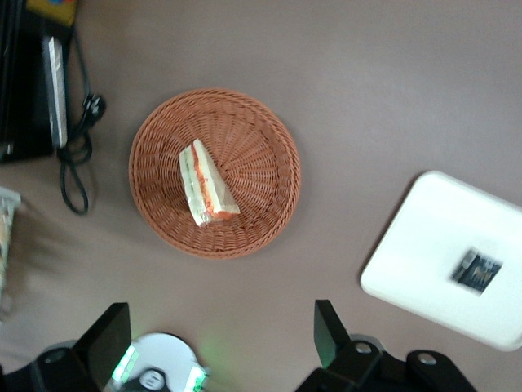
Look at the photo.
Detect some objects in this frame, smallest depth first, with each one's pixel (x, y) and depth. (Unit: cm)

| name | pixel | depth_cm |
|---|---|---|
| black electronic device | [37, 37] | 45.7 |
| wrapped sandwich | [210, 199] | 48.6 |
| brown wicker basket | [251, 149] | 56.1 |
| black power cable | [78, 149] | 58.5 |
| clear plastic package | [10, 200] | 60.9 |
| white plastic box | [450, 256] | 61.6 |

